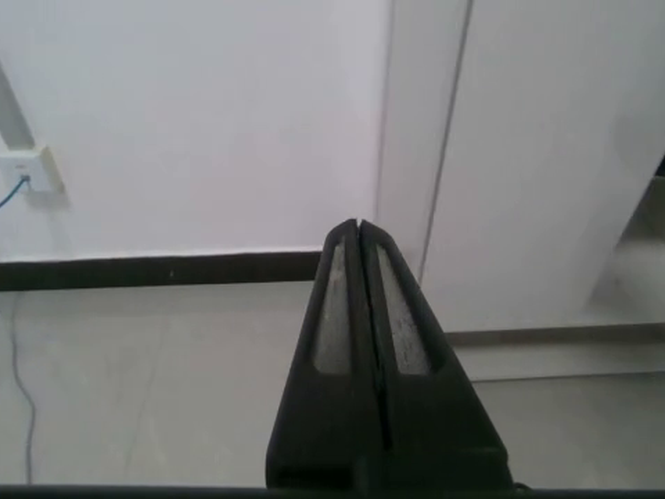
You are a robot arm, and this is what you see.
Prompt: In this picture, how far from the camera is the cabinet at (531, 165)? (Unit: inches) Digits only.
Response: 16.0

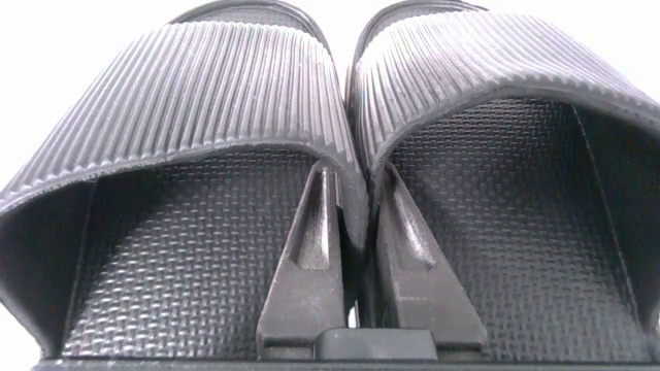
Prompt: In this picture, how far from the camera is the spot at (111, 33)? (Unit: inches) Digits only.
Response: 11.2

